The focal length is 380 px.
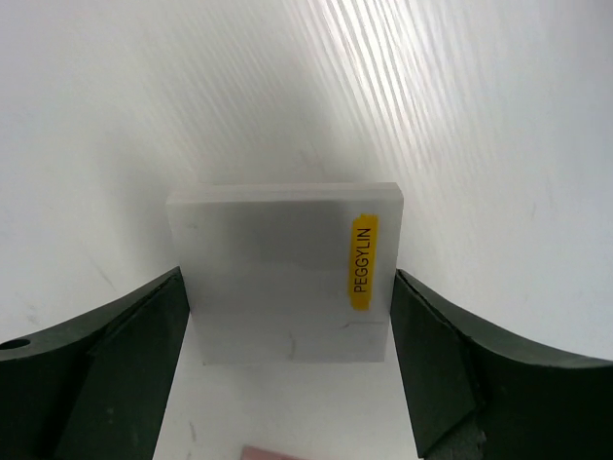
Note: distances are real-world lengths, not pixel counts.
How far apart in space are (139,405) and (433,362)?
0.08 meters

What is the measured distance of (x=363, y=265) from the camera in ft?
0.43

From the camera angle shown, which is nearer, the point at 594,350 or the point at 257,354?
the point at 257,354

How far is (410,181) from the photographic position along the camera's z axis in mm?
180

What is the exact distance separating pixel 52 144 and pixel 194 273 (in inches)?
4.42

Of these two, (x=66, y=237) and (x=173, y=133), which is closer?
(x=173, y=133)

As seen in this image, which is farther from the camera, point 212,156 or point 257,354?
point 212,156

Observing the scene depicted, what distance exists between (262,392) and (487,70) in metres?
0.21

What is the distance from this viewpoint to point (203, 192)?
12.4 cm

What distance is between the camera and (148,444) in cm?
10.8

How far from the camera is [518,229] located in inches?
7.26

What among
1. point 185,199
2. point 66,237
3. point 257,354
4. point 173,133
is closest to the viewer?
point 185,199

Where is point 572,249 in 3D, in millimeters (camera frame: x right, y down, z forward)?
(132, 9, 186)

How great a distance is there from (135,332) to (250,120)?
0.358 feet

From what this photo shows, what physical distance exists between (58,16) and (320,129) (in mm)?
123

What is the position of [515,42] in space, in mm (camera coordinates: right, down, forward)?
(87, -78, 158)

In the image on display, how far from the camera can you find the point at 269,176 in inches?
7.18

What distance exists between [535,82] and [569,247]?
82 millimetres

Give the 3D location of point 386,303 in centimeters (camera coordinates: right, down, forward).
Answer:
(3.0, 2.7, 14.0)

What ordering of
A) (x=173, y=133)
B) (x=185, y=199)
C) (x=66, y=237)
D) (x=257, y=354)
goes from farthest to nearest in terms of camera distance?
1. (x=66, y=237)
2. (x=173, y=133)
3. (x=257, y=354)
4. (x=185, y=199)

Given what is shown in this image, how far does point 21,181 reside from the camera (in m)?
0.19

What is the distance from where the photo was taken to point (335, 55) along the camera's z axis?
0.16 metres

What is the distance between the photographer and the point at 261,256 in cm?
13.0
